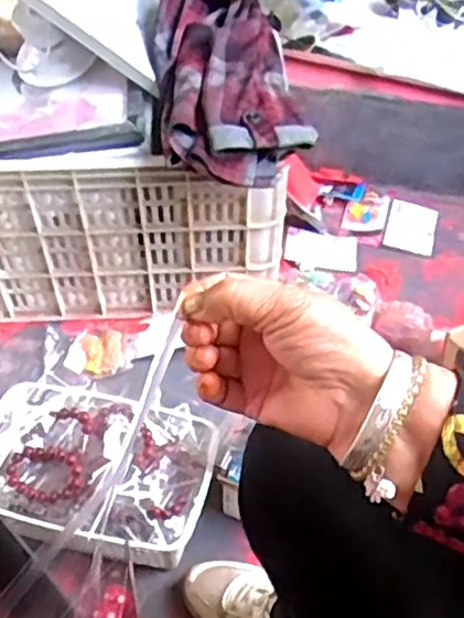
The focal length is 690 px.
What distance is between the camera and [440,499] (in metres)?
0.32

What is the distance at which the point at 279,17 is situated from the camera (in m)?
1.49

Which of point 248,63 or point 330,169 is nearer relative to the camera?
point 248,63

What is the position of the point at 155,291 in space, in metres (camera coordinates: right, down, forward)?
(-0.123, -0.026, 1.128)

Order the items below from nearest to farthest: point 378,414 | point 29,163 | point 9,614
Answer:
point 378,414, point 9,614, point 29,163

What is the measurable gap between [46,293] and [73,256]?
0.10 m

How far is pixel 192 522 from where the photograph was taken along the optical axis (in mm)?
805

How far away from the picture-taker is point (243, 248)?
1.07 meters

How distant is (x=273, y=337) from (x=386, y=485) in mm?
90

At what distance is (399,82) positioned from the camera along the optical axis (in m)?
1.28

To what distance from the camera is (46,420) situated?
2.736 ft

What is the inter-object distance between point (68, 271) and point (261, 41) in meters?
0.43

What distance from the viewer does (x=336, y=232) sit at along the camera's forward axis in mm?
1318

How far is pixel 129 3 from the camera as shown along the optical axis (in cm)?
108.4

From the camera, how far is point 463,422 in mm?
314

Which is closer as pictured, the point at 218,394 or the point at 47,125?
the point at 218,394

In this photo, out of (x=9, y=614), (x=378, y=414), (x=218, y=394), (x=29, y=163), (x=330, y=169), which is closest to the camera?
(x=378, y=414)

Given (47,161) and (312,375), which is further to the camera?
(47,161)

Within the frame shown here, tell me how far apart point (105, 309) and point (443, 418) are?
0.88 m

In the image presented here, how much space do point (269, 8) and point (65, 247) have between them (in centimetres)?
78.2

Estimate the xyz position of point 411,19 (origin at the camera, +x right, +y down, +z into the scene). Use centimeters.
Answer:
(36.1, -57.6, 148.8)

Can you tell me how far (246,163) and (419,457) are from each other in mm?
648

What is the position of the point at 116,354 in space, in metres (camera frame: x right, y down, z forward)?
(-0.183, 0.073, 1.090)
